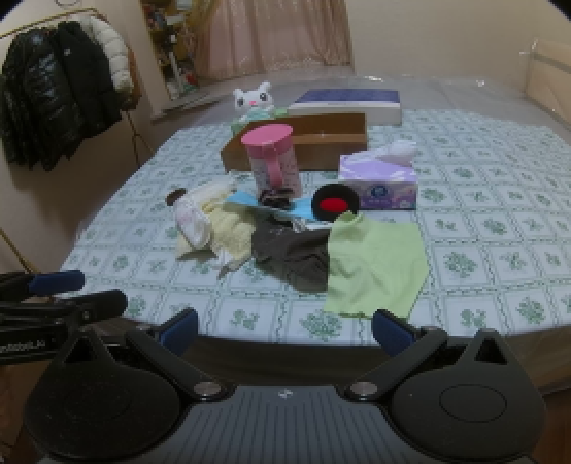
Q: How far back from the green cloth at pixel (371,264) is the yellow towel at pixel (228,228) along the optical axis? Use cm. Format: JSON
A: {"value_cm": 5.8}
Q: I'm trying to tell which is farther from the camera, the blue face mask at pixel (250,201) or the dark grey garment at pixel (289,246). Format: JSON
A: {"value": "blue face mask"}
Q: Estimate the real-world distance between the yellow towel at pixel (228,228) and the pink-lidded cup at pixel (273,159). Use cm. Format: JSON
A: {"value_cm": 13.8}
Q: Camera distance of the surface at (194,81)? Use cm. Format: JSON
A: {"value_cm": 201.5}
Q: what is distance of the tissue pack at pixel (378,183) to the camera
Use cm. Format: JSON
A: {"value_cm": 41.0}
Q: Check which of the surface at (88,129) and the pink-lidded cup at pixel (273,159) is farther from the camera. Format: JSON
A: {"value": "surface at (88,129)"}
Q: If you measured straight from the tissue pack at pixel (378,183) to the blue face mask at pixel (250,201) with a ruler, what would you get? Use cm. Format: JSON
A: {"value_cm": 22.4}
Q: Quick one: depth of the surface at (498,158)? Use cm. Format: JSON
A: {"value_cm": 49.5}
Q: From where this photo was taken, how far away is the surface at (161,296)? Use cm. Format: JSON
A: {"value_cm": 39.6}
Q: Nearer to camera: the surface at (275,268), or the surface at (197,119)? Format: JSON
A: {"value": "surface at (275,268)"}
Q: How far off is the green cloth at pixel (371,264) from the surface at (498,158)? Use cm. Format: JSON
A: {"value_cm": 51.3}
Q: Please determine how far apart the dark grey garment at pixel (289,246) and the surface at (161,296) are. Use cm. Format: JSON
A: {"value_cm": 22.6}
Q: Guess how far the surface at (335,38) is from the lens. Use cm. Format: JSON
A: {"value_cm": 164.4}
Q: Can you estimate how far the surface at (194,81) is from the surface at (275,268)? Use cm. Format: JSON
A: {"value_cm": 238.8}
